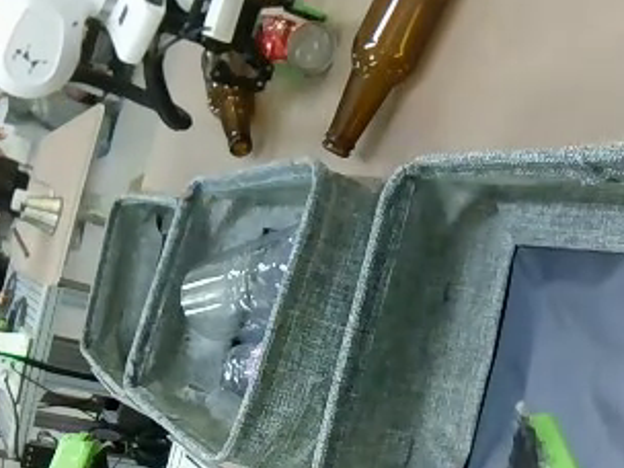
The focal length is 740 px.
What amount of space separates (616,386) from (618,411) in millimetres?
13

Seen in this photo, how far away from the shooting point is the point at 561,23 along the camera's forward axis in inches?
18.27

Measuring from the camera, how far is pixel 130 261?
998mm

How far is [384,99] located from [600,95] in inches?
9.18

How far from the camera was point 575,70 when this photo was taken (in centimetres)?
44.4

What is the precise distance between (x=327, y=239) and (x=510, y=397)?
0.158 m

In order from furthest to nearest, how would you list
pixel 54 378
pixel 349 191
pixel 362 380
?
pixel 54 378 > pixel 349 191 > pixel 362 380

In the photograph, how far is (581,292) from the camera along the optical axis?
388 mm

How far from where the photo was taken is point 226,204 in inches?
29.39

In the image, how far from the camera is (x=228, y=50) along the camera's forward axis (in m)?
0.704

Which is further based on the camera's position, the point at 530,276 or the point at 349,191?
the point at 349,191

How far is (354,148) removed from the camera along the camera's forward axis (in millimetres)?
623

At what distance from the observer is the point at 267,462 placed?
0.480 metres

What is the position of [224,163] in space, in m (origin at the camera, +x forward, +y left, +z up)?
(0.895, 0.105, 0.086)

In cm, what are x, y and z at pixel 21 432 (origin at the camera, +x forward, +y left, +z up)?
(221.4, 93.3, -63.8)

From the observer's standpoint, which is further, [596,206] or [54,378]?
[54,378]

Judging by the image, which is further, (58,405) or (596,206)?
(58,405)

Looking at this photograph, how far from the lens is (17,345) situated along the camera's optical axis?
2.310m

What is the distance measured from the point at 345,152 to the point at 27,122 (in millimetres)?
4797

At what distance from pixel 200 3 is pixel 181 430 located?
364mm

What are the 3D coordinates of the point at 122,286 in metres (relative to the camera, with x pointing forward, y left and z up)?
(1.002, 0.262, -0.072)

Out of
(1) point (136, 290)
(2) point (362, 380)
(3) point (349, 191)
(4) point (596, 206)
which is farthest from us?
(1) point (136, 290)

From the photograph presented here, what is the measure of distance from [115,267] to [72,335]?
4.985ft
